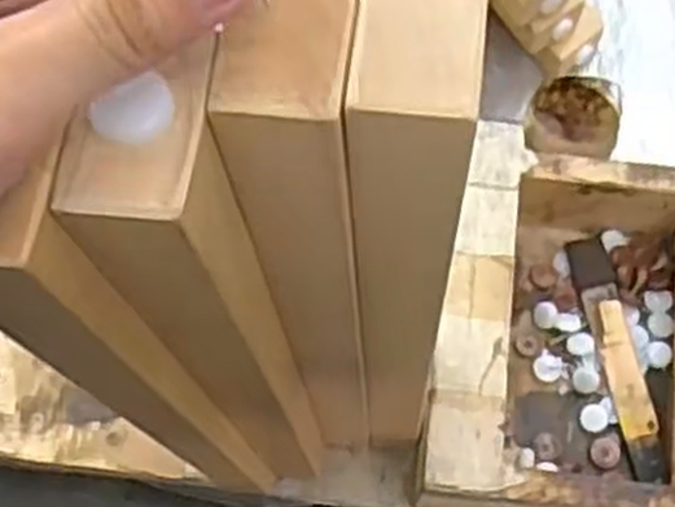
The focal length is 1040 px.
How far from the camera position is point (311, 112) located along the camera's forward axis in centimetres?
20.6

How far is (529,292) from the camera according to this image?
68.4 cm

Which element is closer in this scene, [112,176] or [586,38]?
[112,176]

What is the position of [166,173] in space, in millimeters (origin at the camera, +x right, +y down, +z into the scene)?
(-33, -16, 202)

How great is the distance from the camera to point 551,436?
0.64 m

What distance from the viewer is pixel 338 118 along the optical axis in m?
0.21

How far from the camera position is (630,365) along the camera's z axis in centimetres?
65.1

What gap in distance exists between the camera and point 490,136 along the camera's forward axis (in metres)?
0.66

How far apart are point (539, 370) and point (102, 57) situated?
1.681 ft

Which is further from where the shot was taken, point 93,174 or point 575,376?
point 575,376

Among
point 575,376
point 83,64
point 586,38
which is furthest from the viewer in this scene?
point 586,38

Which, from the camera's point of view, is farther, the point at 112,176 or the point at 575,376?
the point at 575,376

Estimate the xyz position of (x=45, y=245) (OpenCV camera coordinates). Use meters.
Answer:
(-0.057, -0.001, 0.202)

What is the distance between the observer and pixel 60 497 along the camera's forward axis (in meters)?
1.46

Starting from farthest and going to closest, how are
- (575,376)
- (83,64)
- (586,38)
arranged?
(586,38) > (575,376) > (83,64)

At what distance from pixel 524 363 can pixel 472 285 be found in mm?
77

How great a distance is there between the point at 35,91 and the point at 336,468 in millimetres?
488

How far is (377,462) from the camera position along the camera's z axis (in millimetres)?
636

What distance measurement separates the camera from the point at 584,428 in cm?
64.5

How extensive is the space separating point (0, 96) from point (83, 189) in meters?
0.03

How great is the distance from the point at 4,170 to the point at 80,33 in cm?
2.7

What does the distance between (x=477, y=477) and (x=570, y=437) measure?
103 millimetres

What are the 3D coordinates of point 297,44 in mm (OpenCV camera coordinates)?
(-8, -42, 213)
